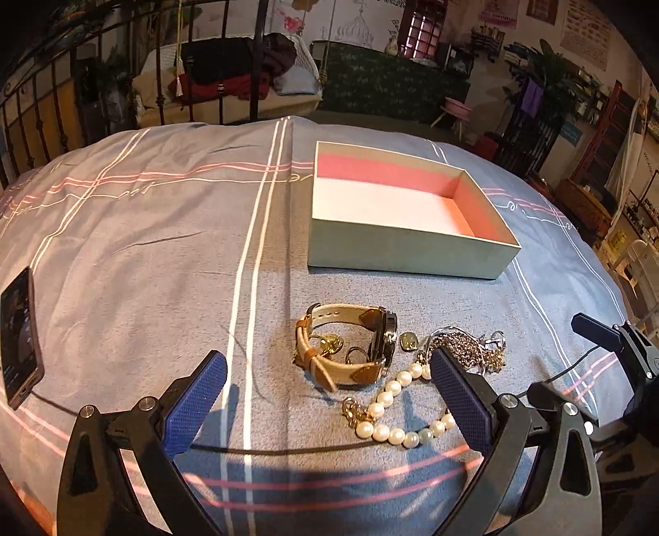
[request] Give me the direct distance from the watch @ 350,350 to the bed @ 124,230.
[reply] Roughly 25.9 cm in a straight line.
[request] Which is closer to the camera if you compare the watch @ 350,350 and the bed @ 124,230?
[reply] Should be the watch.
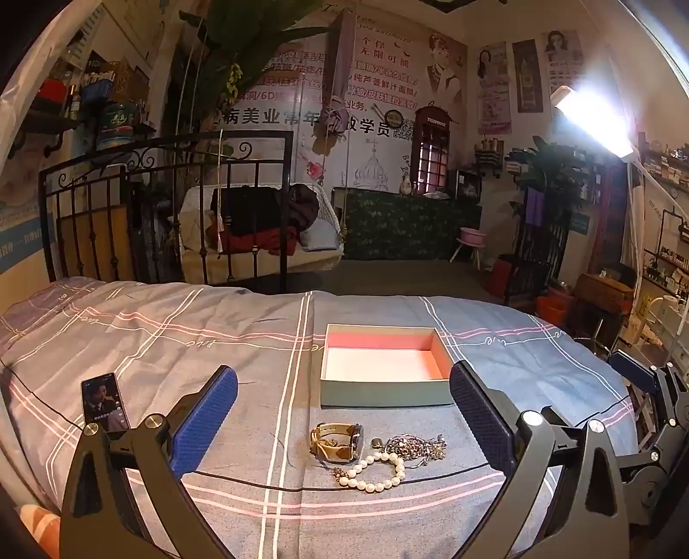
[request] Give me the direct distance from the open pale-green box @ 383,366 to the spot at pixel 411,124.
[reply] Roughly 333.1 cm in a straight line.
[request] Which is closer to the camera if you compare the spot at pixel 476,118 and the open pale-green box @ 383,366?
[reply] Should be the open pale-green box @ 383,366.
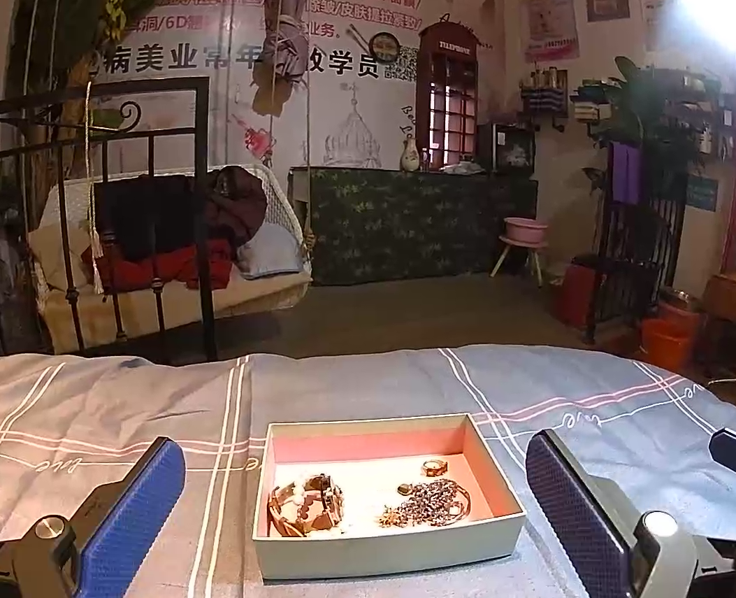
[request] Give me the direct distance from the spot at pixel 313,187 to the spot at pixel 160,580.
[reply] Roughly 242.3 cm in a straight line.
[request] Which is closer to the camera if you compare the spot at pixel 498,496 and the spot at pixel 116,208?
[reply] Should be the spot at pixel 498,496.
